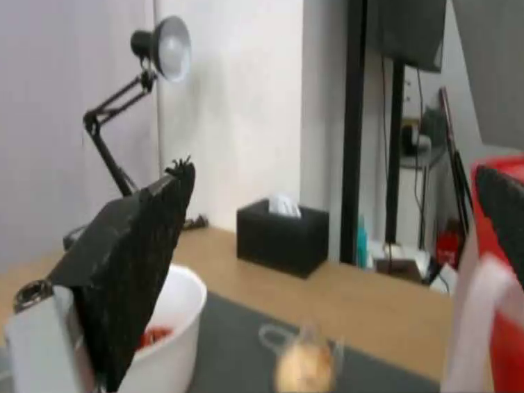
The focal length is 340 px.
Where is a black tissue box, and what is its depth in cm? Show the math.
Pixel: (282, 237)
Edge pixels: (236, 219), (328, 247)
Span in pixels = sqrt((328 - 236)**2 + (247 - 219)**2) = 96 px
Real span ~ 23.5 cm
Distance = focal length * real span / span in pixels = 340 * 23.5 / 96 = 83.2 cm
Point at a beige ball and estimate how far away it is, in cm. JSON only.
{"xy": [305, 363], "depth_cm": 44.1}
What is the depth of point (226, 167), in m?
1.019
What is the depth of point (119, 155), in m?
1.094
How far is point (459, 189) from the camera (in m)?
2.620
